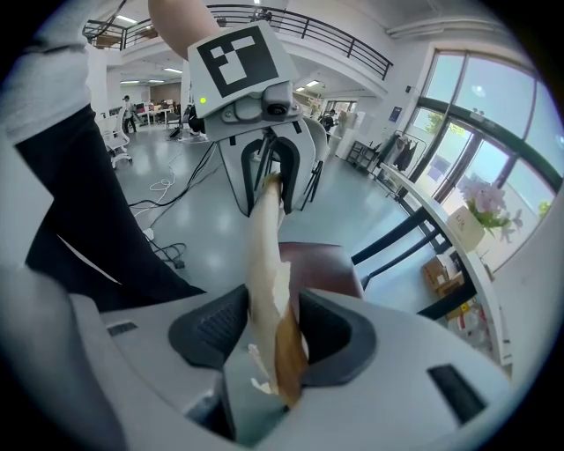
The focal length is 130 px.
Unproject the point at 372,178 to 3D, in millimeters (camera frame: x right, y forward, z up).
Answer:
(2972, 3453, 1418)

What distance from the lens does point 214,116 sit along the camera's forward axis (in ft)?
0.343

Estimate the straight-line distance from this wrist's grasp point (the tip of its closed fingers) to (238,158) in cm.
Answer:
12.7

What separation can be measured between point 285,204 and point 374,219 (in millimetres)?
2116

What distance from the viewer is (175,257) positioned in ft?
2.391

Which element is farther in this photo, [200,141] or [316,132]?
[200,141]

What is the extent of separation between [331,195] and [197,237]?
1.754 meters

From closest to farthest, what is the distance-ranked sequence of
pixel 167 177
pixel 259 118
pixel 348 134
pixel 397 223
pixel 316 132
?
pixel 259 118 → pixel 316 132 → pixel 167 177 → pixel 397 223 → pixel 348 134

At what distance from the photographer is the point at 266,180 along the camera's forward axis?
16.8cm

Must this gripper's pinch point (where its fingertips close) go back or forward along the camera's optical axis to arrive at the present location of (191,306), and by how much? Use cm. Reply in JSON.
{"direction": "back", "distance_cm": 3.9}

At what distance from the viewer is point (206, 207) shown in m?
1.093

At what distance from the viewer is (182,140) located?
2.207 meters

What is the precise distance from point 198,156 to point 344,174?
293.5 cm

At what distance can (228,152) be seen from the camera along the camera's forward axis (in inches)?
4.81

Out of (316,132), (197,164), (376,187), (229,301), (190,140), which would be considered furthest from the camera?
(376,187)

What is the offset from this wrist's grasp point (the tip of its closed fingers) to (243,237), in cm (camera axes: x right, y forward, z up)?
(-23.7, 87.7, -4.6)

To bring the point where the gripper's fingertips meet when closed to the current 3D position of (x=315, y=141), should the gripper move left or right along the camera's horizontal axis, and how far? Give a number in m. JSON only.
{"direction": "right", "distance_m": 0.281}

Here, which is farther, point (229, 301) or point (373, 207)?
point (373, 207)

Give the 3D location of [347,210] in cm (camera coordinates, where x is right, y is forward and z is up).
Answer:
(95.9, 164.6, 17.8)

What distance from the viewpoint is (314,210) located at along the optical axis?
4.760 ft

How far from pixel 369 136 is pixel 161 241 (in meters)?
5.252

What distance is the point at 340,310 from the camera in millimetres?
65

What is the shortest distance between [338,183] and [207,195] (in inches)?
84.66

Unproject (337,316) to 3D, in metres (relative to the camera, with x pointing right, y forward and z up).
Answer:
(0.034, 0.062, -0.052)

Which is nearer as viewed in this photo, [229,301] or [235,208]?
[229,301]

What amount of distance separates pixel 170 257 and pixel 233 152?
918 mm

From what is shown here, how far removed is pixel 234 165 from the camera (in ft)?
0.419
